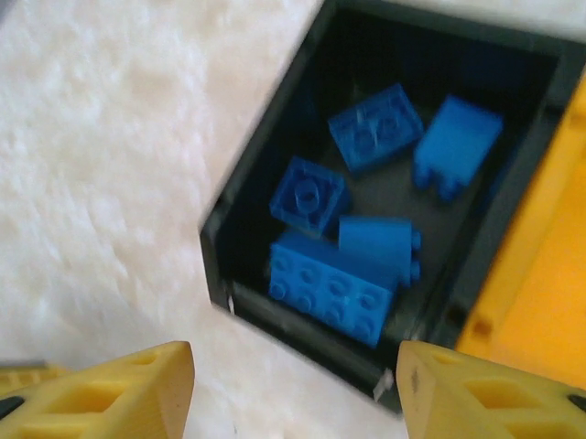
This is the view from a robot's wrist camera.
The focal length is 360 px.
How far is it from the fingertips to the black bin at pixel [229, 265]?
Approximately 10.5 cm.
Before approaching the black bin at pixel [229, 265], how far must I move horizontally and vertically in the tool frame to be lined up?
Left: 3.4 cm, down: 3.1 cm.
